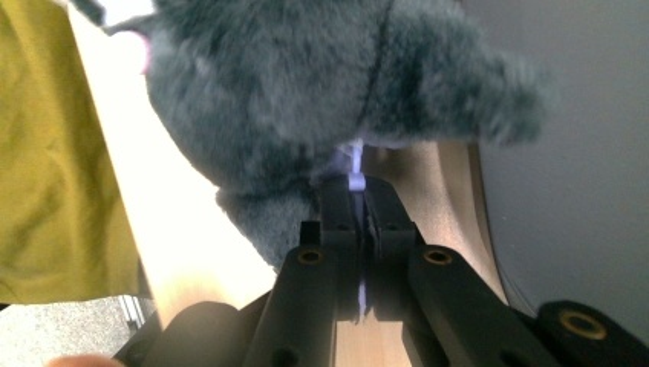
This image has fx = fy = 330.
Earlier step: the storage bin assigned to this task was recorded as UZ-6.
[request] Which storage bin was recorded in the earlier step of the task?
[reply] The recorded storage bin was UZ-6.
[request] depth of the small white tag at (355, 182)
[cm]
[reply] 9.6
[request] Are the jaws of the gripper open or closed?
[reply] Nearly fully closed.
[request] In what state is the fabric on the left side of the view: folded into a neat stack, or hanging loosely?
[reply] The fabric is hanging loosely.
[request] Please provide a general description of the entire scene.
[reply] A black robotic gripper is positioned at a grey, furry object resembling a plush toy, with a thin pale strip between its jaws. The furry object rests on a light wood-coloured surface beside a plain grey panel. An olive-yellow fabric is visible on the left, above a pale speckled floor.
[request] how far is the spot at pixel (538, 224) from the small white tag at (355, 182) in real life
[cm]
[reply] 6.1
